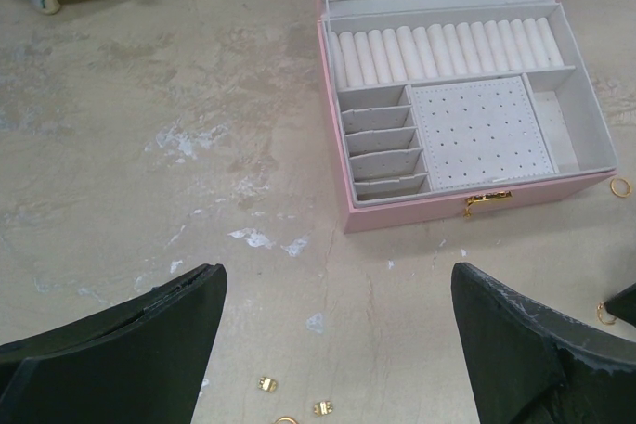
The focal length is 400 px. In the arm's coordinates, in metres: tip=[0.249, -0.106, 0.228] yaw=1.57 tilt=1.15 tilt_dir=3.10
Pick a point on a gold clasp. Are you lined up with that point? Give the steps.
Gold clasp: pixel (498, 196)
Spot straight below the gripper: (325, 308)
Gap right in the picture: about 0.135 m
Gap up in the picture: about 0.083 m
Picture right, in the arm's axes = (cos(yaw), sin(yaw)) = (cos(1.57), sin(1.57)) = (0.001, 1.000)
Picture up, in the arm's axes = (-sin(yaw), cos(yaw)) = (-1.000, 0.001)
Move = gap right * picture right + gap up * picture up = 0.135 * (0.001, 1.000) + 0.083 * (-1.000, 0.001) = (-0.083, 0.135) m
New position = tip + move = (0.249, -0.106) + (-0.083, 0.135) = (0.166, 0.029) m
Length of the move = sqrt((-0.083)^2 + 0.135^2) = 0.158 m
Lined up (within 0.02 m)? 0.158 >= 0.02, so no
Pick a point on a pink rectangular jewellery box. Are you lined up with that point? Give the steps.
Pink rectangular jewellery box: pixel (468, 132)
Spot straight below the gripper: (325, 308)
Gap right in the picture: about 0.113 m
Gap up in the picture: about 0.137 m
Picture right, in the arm's axes = (cos(yaw), sin(yaw)) = (cos(1.57), sin(1.57)) = (0.001, 1.000)
Picture up, in the arm's axes = (-sin(yaw), cos(yaw)) = (-1.000, 0.001)
Move = gap right * picture right + gap up * picture up = 0.113 * (0.001, 1.000) + 0.137 * (-1.000, 0.001) = (-0.137, 0.113) m
New position = tip + move = (0.249, -0.106) + (-0.137, 0.113) = (0.112, 0.007) m
Length of the move = sqrt((-0.137)^2 + 0.113^2) = 0.178 m
Lined up (within 0.02 m)? 0.178 >= 0.02, so no
